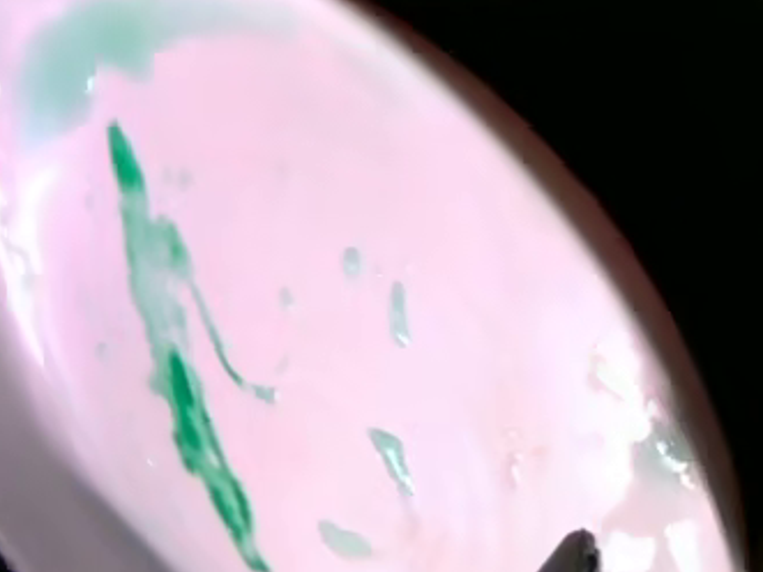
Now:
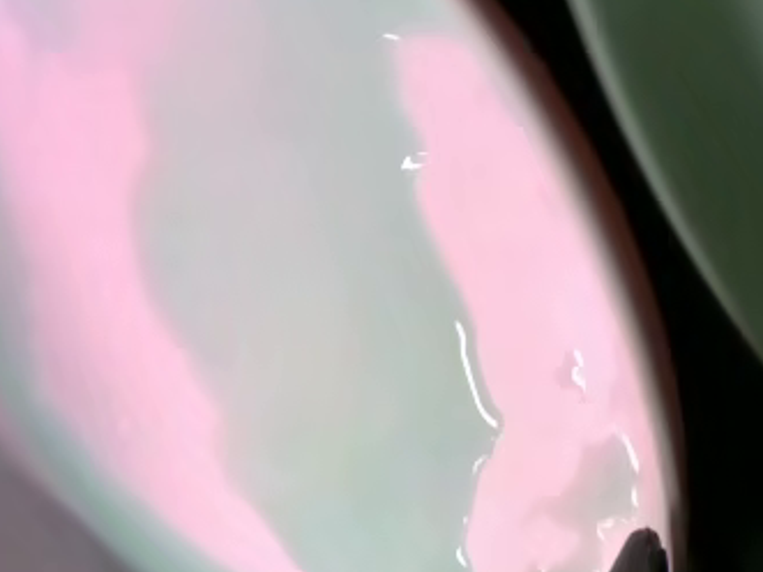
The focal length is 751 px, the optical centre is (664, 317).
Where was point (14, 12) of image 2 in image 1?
out of view
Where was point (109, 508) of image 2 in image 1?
out of view
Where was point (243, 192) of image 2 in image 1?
out of view
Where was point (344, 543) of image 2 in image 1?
out of view
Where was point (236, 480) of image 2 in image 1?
out of view
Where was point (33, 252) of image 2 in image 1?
out of view
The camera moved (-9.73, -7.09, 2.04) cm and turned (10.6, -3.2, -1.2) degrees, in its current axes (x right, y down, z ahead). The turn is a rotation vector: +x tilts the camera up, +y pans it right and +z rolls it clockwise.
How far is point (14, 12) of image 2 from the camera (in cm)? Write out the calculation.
In image 1: out of view, so can't triangulate
Depth by eye ≈ 11.4 cm
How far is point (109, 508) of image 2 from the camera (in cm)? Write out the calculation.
In image 1: out of view, so can't triangulate
Depth by eye ≈ 15.8 cm
